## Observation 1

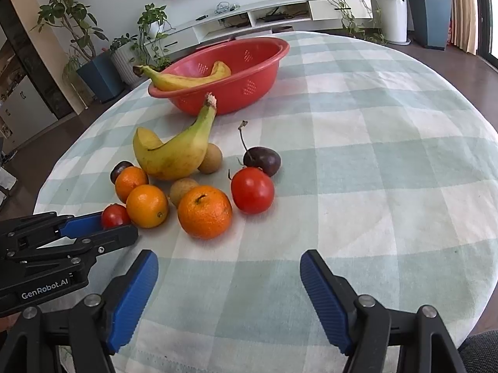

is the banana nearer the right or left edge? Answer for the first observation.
left
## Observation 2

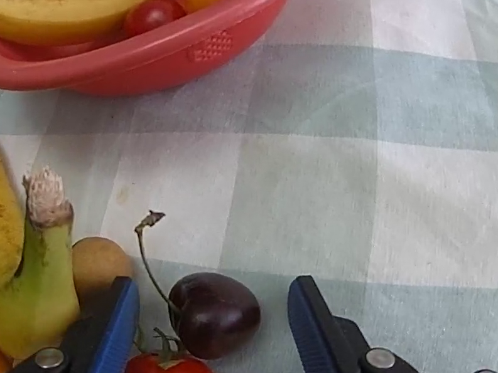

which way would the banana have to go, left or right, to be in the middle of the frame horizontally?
right
